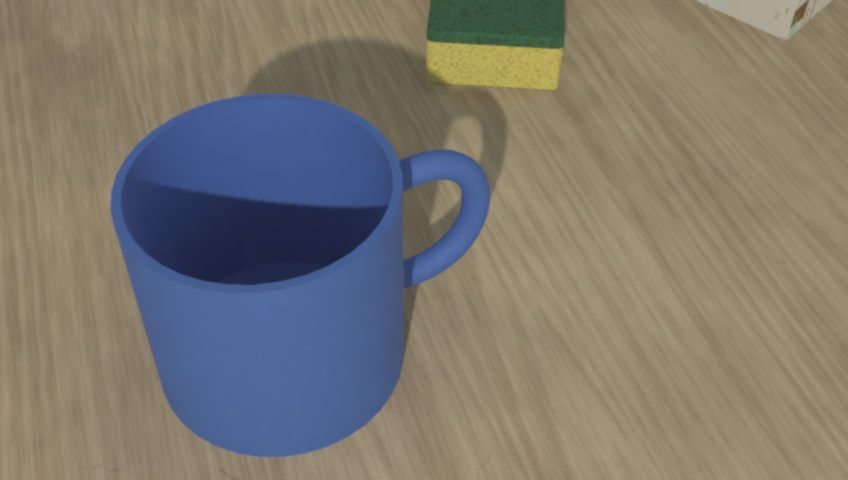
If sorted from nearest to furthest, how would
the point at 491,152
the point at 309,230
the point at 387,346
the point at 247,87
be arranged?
the point at 387,346, the point at 309,230, the point at 491,152, the point at 247,87

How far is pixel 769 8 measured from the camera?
1.616 feet

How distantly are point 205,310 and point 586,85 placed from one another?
0.251 meters

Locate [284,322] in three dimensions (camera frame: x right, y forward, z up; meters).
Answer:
(-0.039, 0.285, -0.023)

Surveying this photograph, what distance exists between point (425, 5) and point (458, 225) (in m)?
0.195

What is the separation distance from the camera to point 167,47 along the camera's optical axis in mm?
488

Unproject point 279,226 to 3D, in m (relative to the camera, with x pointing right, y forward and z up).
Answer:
(-0.053, 0.374, 0.005)

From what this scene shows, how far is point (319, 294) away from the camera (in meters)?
0.282

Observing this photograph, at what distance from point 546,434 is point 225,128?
14.7cm

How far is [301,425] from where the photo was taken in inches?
12.69

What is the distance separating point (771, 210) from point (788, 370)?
0.268 feet

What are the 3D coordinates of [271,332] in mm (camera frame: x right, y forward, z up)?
(-43, 287, -26)

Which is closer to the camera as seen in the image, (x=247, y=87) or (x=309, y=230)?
(x=309, y=230)

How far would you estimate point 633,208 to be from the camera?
1.363 feet

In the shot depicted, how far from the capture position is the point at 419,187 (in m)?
0.423

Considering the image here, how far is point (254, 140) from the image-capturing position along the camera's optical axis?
0.343 meters

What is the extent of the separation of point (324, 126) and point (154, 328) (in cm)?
8.5

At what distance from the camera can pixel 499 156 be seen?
0.437m

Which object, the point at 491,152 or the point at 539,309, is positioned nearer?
the point at 539,309

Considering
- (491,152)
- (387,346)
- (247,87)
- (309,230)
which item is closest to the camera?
(387,346)

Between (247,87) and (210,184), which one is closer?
(210,184)

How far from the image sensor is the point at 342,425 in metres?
0.332

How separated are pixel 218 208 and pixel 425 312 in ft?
0.276
